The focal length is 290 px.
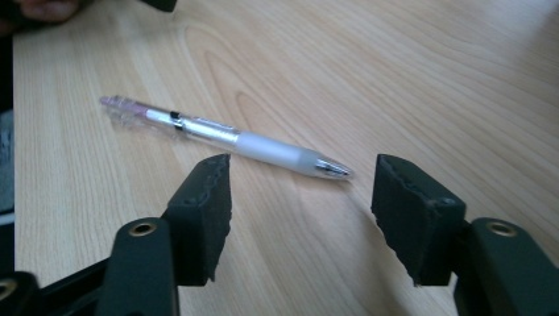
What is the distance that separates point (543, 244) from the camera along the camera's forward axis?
10.2 centimetres

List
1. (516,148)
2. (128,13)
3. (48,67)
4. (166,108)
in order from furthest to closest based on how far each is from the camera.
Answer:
1. (128,13)
2. (48,67)
3. (166,108)
4. (516,148)

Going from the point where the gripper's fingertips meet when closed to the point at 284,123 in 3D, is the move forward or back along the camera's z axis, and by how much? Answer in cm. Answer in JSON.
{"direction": "forward", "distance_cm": 3.6}

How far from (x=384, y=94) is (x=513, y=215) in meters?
0.078

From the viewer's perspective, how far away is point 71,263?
120 millimetres

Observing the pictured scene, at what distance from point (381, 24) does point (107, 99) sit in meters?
0.179

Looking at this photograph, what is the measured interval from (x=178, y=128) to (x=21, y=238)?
8.6cm

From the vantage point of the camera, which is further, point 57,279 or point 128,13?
point 128,13

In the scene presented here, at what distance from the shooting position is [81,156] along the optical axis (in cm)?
15.4

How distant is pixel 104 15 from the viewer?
24.1 centimetres

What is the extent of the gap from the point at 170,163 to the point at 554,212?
16.2 centimetres

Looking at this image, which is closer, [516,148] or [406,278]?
[406,278]

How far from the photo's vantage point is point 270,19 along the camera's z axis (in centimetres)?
20.5

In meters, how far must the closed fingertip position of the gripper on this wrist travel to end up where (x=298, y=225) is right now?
0.022

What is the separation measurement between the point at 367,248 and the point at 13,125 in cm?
21.5

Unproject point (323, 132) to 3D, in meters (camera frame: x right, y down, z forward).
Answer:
(0.022, -0.013, 0.142)

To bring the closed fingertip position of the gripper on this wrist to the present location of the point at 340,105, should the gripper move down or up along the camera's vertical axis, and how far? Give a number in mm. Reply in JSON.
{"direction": "up", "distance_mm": 34}

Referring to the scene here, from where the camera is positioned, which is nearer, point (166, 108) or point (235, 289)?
point (235, 289)

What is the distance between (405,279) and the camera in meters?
0.101

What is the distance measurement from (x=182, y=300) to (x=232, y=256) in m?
0.024

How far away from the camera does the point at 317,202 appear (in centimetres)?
12.1

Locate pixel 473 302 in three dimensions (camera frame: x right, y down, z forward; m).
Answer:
(0.042, 0.031, 0.061)

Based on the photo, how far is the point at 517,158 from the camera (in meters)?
0.121

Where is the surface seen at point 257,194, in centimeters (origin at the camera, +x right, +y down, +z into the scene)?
(-0.9, 1.6, 12.7)

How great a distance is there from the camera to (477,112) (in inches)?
5.40

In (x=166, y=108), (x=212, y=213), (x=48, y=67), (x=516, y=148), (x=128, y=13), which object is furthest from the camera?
(x=128, y=13)

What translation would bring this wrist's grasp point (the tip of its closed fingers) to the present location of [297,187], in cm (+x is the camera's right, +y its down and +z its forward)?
(-0.1, 0.7, 1.4)
